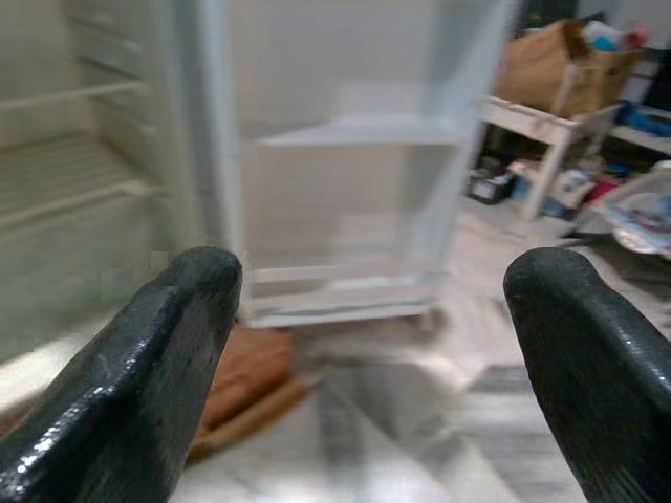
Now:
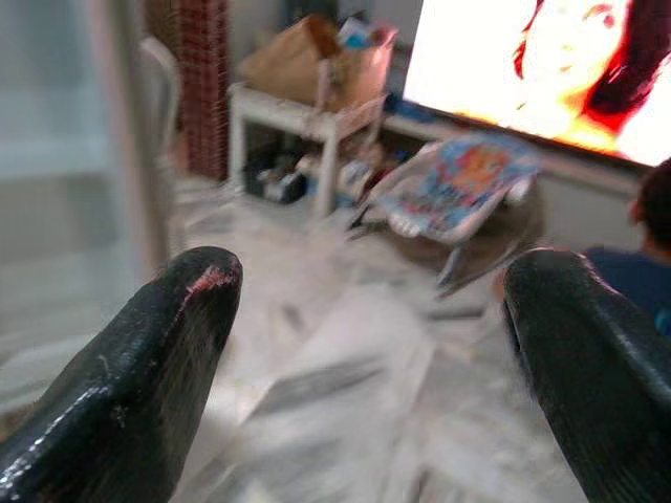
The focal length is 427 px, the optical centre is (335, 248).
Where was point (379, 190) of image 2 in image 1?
[606, 201]
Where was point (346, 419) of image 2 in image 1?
hidden
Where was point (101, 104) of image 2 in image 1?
[468, 87]
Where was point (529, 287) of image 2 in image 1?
on the gripper
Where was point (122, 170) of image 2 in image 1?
[466, 143]
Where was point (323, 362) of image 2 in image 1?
hidden
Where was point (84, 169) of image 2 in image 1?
[437, 139]
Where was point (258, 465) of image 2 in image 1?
[473, 434]
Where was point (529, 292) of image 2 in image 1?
on the gripper
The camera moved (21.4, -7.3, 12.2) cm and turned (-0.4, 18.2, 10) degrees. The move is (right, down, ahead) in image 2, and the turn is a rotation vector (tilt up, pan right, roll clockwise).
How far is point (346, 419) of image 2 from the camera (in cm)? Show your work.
Same point in image 1: hidden, so can't triangulate
Estimated depth ≈ 94.1 cm
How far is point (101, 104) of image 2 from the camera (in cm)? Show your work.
Same point in image 1: (468, 87)
Lens distortion: small
With the camera's turn undone = (468, 87) rotated by (0.4, -18.2, -10) degrees = (300, 81)
Parallax in x = 300 − 101 = 199 px
Pixels from centre = 300 − 335 = -35 px
Depth = (focal length × move right − pixels from centre × move ahead) / parallax = (427 × 21.4 − (-35) × 12.2) / 199 = (9137.8 − (-427)) / 199 = 9564.8 / 199 = 48.1 cm
